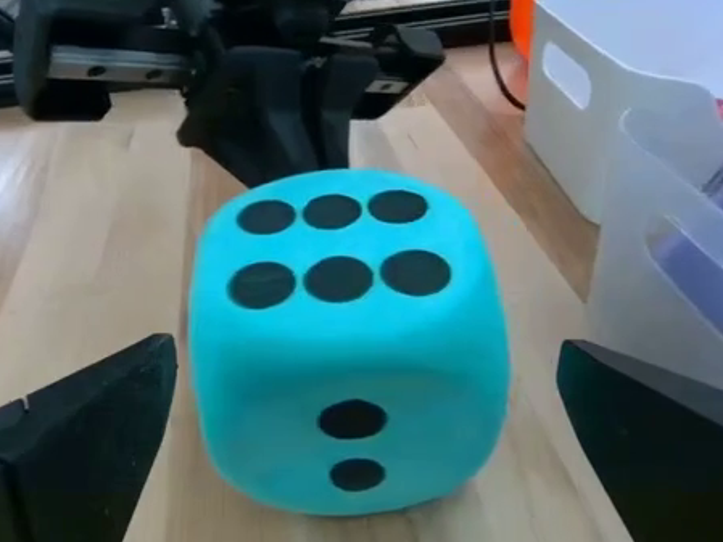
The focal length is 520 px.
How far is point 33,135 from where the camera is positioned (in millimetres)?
376

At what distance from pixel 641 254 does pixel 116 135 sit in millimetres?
343

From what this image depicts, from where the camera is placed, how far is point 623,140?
0.18 m

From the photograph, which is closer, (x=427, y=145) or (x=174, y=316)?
(x=174, y=316)

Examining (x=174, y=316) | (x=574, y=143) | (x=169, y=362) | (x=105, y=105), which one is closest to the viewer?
(x=169, y=362)

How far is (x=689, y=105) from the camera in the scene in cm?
21.4

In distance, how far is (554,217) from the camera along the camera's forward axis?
28.1cm

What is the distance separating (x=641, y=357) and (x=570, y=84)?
0.498ft

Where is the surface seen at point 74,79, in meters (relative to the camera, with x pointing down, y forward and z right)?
(-0.069, 0.181, -0.104)

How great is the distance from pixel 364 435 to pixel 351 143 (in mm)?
256

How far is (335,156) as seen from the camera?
205 millimetres

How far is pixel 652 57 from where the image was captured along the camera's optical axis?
33.8 centimetres

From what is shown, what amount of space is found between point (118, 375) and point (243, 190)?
24.0 centimetres

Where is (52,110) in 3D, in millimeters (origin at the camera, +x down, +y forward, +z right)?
(-58, 181, -112)

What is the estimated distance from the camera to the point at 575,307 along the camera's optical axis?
23.3cm

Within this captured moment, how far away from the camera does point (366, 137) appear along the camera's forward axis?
0.35m

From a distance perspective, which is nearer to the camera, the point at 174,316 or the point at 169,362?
the point at 169,362

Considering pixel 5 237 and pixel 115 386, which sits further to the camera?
pixel 5 237

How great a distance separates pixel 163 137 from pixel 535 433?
309 mm

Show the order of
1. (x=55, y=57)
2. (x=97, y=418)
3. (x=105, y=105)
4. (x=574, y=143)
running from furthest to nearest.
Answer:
(x=574, y=143), (x=105, y=105), (x=55, y=57), (x=97, y=418)

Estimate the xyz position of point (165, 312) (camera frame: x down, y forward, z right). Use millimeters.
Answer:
(19, 235, -91)

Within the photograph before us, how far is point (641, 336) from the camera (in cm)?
19.8

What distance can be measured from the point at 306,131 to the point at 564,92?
0.493 feet
